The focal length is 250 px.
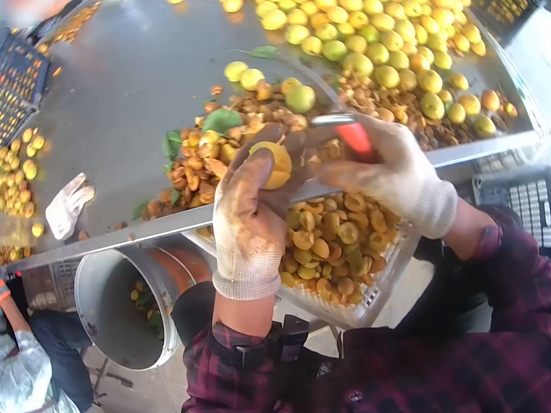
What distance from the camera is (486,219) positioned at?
0.191m

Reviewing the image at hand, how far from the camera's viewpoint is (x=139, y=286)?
27.01 inches

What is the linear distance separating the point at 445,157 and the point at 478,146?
0.279 feet

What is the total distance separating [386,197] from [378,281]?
43.3cm

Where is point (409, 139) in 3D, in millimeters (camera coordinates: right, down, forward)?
(117, -59, 186)

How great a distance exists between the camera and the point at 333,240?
54.9cm

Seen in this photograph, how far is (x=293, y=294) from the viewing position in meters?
0.495

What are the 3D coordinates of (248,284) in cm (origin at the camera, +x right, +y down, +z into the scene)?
(-2.4, 6.8, 20.8)

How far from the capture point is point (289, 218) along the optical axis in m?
0.542

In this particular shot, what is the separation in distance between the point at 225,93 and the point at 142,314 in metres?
0.683

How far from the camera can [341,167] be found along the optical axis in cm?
19.3

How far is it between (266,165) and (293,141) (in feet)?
0.222

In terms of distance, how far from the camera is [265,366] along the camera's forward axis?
0.763ft

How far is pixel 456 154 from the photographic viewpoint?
311 millimetres

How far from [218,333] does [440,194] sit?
25.1cm

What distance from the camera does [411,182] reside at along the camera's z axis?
0.182 m

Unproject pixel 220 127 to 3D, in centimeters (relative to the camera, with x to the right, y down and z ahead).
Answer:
(-8.7, -12.4, 36.4)
